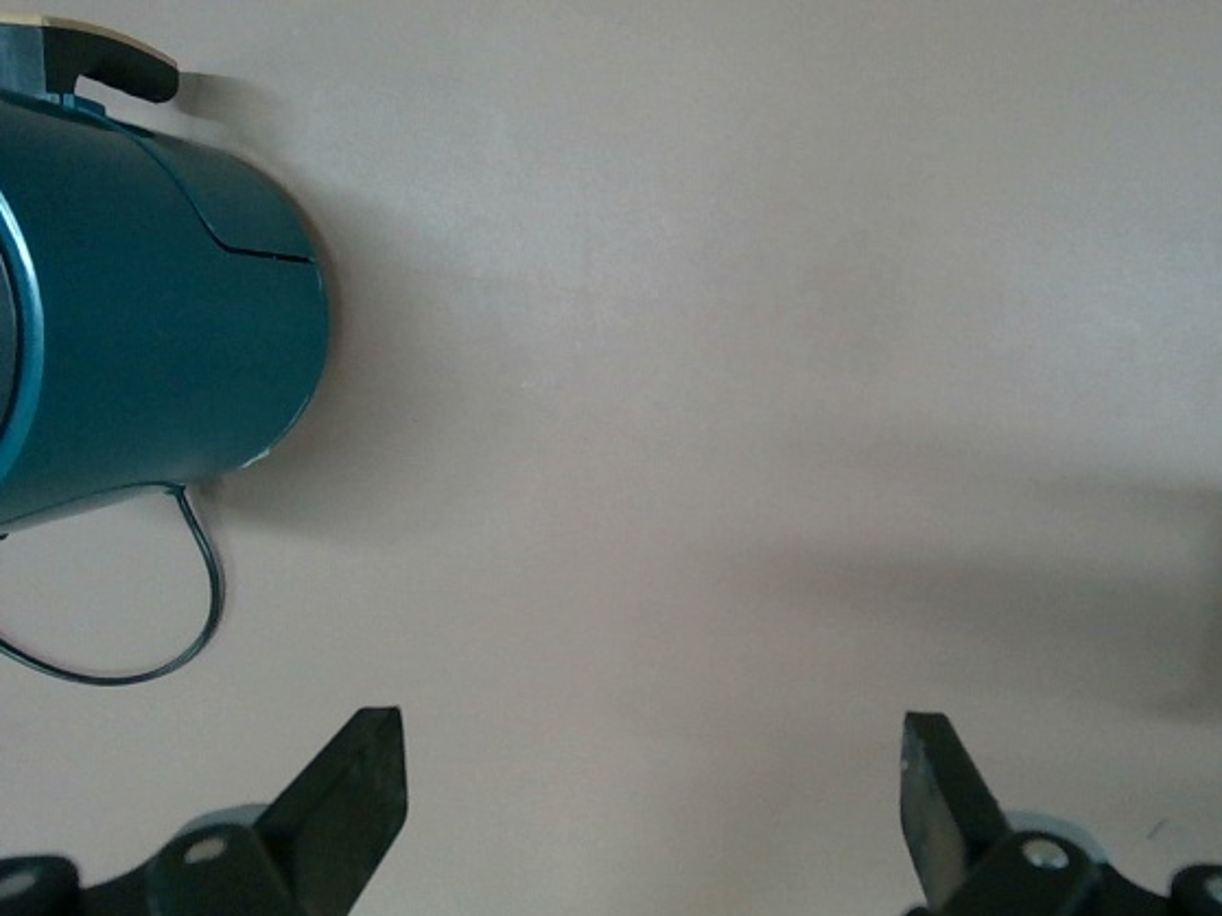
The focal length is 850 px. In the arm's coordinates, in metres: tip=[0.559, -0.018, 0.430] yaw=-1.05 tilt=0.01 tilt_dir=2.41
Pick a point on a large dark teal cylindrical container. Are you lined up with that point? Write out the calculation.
Large dark teal cylindrical container: at (162, 294)
Where the gripper would land: (701, 477)
Gap right in the picture ≈ -0.256 m
Gap up in the picture ≈ 0.118 m
Picture right, in the arm's axes = (cos(yaw), sin(yaw)) = (cos(-1.05), sin(-1.05)) = (0.498, -0.867)
Picture up, in the arm's axes = (-sin(yaw), cos(yaw)) = (0.867, 0.498)
Move = gap right × picture right + gap up × picture up = -0.256 × (0.498, -0.867) + 0.118 × (0.867, 0.498) = (-0.025, 0.281) m
Goal = tip + move = (0.559, -0.018) + (-0.025, 0.281) = (0.534, 0.263) m
Distance to move = √((-0.025)² + 0.281²) = 0.282 m
Lined up (within 0.02 m)? 0.282 ≥ 0.02, so no
